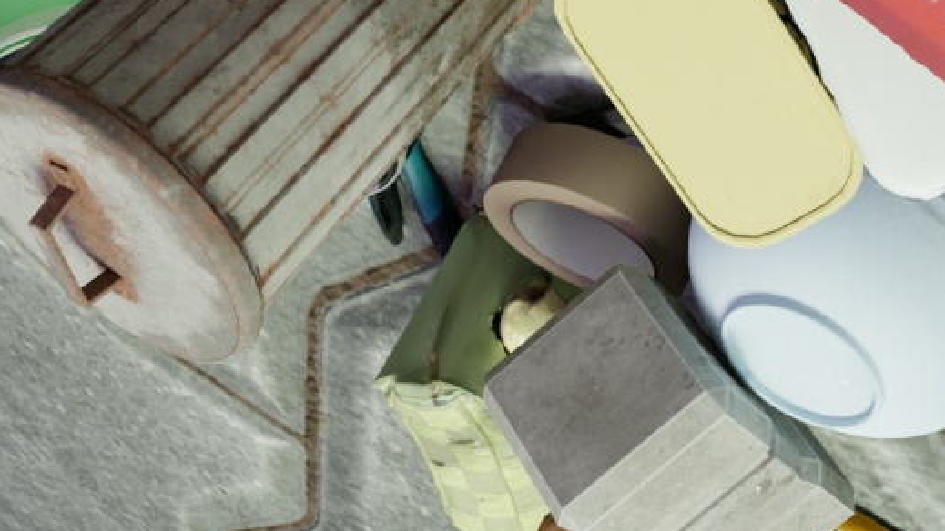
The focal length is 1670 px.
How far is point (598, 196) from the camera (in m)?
0.69
